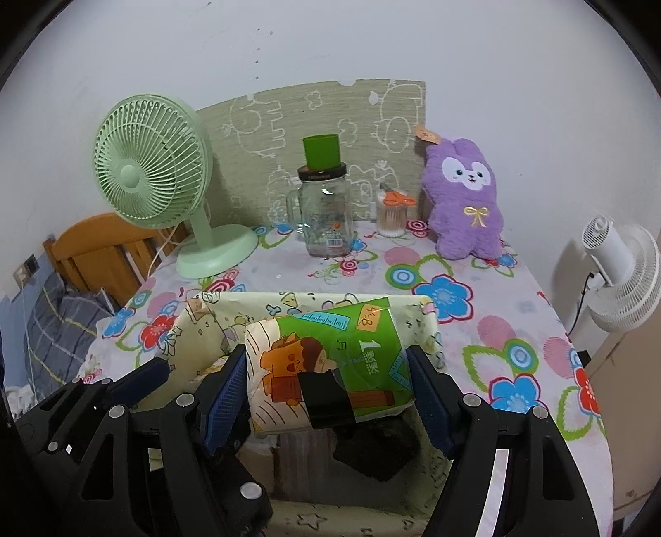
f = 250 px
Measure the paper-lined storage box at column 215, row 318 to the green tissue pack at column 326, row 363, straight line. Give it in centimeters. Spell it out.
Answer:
Fifteen centimetres.
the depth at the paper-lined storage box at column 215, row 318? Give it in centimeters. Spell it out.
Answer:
Twenty-one centimetres.
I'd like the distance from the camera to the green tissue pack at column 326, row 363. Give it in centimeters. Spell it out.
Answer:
Ten centimetres.
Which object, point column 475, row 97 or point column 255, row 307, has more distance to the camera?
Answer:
Point column 475, row 97.
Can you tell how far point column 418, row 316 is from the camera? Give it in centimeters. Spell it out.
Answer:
Seventeen centimetres.
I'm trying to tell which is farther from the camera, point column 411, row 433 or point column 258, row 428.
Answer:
Point column 411, row 433.
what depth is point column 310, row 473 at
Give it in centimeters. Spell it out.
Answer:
Sixteen centimetres.
